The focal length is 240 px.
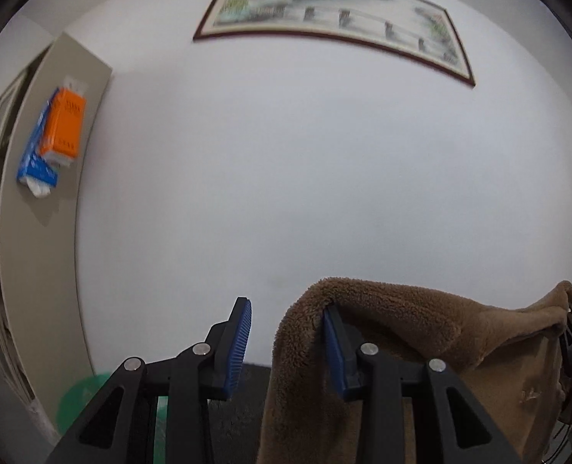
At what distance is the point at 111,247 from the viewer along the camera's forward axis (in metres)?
0.645

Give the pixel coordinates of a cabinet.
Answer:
(38, 212)

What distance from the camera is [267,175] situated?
2.080ft

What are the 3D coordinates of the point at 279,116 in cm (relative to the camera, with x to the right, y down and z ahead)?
(-1.8, -33.8, 63.3)

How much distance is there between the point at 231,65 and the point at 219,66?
0.137 feet

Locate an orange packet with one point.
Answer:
[63,121]

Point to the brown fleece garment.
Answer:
(384, 338)

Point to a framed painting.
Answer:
(334, 20)

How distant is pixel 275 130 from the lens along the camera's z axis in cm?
63.4

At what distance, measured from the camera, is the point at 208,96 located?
640 millimetres

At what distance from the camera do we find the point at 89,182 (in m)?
0.652

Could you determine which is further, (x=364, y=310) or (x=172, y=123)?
(x=172, y=123)

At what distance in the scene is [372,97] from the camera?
628 millimetres

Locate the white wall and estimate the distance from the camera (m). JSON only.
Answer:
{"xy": [307, 173], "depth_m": 0.632}

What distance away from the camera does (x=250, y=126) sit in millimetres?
635

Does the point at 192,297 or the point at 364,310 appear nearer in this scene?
the point at 364,310

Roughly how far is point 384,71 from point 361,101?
0.182 m

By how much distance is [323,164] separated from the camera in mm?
632

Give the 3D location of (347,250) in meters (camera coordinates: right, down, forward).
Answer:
(0.169, 0.051, 0.631)

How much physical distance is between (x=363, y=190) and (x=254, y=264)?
1.195ft

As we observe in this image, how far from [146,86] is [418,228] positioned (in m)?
1.068
